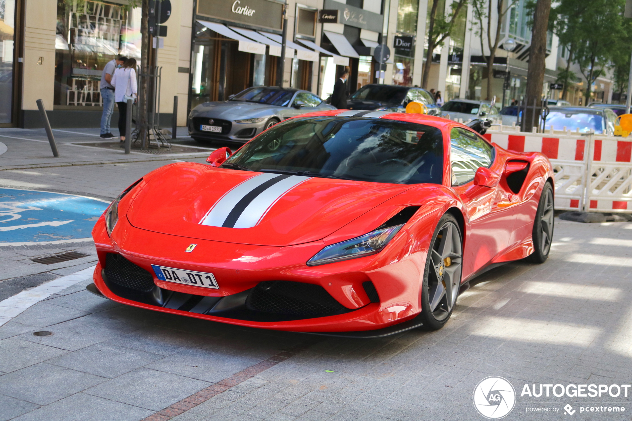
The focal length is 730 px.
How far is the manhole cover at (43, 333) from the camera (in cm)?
385.0
